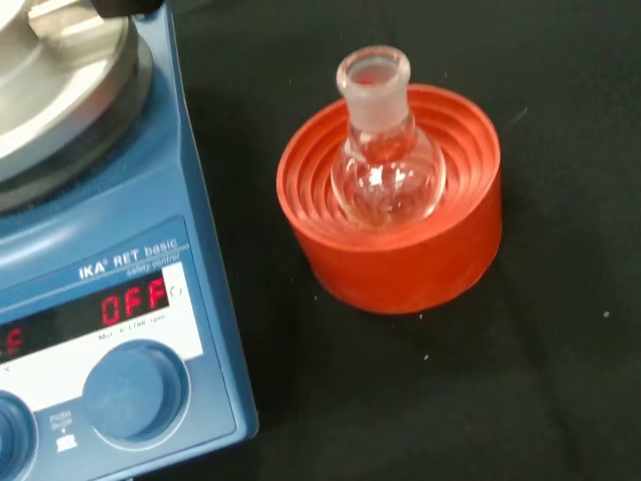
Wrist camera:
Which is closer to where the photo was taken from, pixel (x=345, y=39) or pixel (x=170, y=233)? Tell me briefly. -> Pixel (x=170, y=233) is closer to the camera.
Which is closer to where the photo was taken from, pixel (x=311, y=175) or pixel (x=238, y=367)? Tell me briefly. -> Pixel (x=238, y=367) is closer to the camera.
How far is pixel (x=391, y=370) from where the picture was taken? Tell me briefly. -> The depth is 25.4 cm.
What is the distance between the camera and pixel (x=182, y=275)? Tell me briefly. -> 24.5 cm, roughly.
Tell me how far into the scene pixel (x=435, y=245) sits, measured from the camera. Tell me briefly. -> Depth: 23.3 cm.
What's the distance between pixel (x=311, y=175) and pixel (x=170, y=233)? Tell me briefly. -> About 6.8 cm, straight-line.
